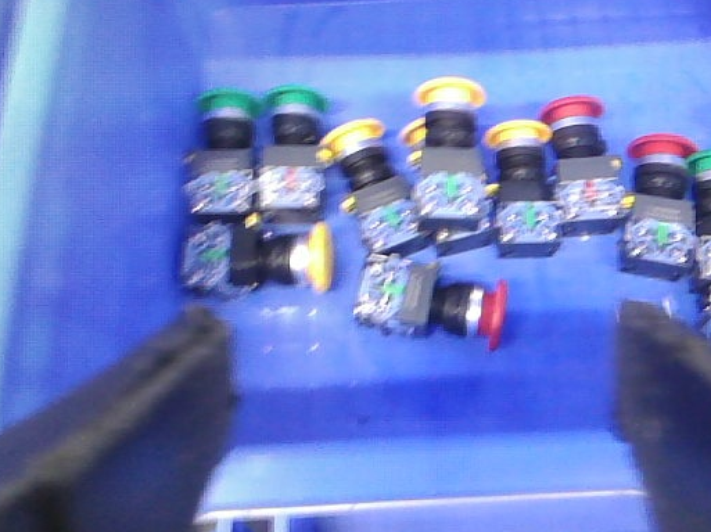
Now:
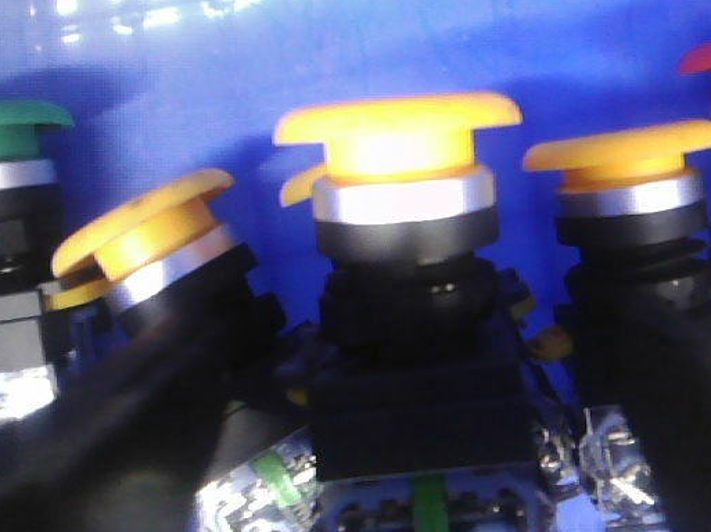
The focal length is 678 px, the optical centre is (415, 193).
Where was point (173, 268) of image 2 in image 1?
[363, 145]
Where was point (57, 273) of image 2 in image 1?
[323, 142]
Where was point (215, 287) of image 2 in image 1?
[376, 152]
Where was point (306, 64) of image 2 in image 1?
[407, 107]
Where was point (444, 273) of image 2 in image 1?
[459, 127]
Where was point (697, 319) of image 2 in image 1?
[536, 182]
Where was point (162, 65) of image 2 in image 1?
[354, 101]
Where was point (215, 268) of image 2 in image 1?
[377, 147]
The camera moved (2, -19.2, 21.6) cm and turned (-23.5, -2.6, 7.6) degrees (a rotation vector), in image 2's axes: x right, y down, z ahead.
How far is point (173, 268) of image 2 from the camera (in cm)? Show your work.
Same point in image 1: (363, 145)
Lens distortion: small
Corrected for the turn = (363, 145) rotated by (23.5, 2.6, -7.6) degrees = (363, -153)
Shift in y = -153 - 268 = -421 px
Pixels from centre = -153 - 193 = -346 px
Depth = (focal length * move down - pixels from centre * move ahead) / shift = (678 * (-19.2) - (-346) * 21.6) / (-421) = (-13017.6 - (-7473.6)) / (-421) = -5544 / (-421) = 13.2 cm
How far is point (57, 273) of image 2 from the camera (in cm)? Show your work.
Same point in image 1: (323, 142)
Lens distortion: small
Corrected for the turn = (323, 142) rotated by (23.5, 2.6, -7.6) degrees = (318, -149)
Shift in y = -149 - 273 = -422 px
Pixels from centre = -149 - 193 = -342 px
Depth = (focal length * move down - pixels from centre * move ahead) / shift = (678 * (-19.2) - (-342) * 21.6) / (-422) = (-13017.6 - (-7387.2)) / (-422) = -5630.4 / (-422) = 13.3 cm
